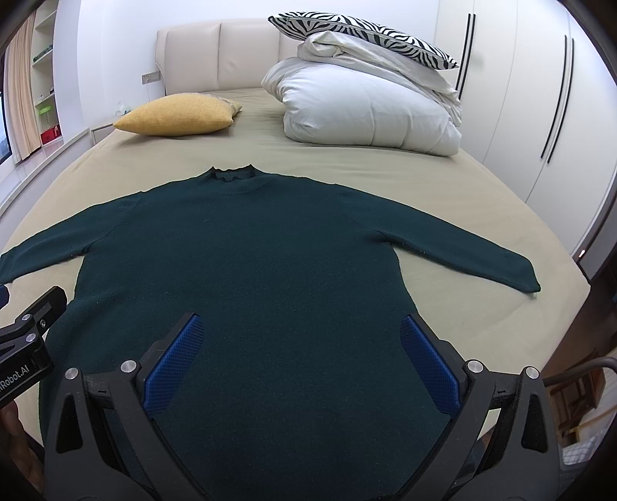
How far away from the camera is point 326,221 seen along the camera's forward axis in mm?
355

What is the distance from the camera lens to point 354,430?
165 millimetres

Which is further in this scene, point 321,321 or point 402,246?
point 402,246

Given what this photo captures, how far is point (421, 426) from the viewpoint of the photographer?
16.6 cm

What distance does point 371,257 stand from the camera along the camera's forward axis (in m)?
0.31

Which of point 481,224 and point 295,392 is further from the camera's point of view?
point 481,224

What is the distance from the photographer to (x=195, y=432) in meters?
0.15

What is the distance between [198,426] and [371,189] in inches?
18.42

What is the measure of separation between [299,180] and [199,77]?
5.181ft

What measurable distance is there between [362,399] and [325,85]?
2.083ft

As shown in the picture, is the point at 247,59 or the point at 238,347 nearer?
the point at 238,347

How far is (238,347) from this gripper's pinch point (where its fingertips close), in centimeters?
11.8

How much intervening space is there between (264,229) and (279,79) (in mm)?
581

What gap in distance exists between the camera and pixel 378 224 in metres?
0.36

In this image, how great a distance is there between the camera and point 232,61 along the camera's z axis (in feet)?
3.95

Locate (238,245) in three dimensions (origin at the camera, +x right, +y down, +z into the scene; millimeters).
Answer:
(-83, -8, 307)

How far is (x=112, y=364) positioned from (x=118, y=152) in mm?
686

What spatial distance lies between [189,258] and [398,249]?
0.962 ft

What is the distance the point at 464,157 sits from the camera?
0.74 metres

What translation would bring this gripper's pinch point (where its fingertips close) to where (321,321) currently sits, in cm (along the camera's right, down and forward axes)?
(2.0, 3.7, 11.1)

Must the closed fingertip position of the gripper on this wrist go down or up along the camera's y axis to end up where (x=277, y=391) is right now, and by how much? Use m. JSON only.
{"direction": "down", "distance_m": 0.090}

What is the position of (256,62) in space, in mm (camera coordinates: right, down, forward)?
(-309, -1299, 1232)

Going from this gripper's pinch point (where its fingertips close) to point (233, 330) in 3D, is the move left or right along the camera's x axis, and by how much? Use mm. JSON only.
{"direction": "left", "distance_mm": 70}

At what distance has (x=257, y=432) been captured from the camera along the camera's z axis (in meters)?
0.16

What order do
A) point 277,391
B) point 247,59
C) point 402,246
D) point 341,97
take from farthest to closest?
point 247,59 > point 341,97 > point 402,246 > point 277,391

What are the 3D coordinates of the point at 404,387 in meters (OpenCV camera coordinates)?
(0.106, 0.140, 0.197)

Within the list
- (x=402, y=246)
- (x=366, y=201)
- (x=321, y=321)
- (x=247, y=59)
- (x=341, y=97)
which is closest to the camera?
(x=321, y=321)
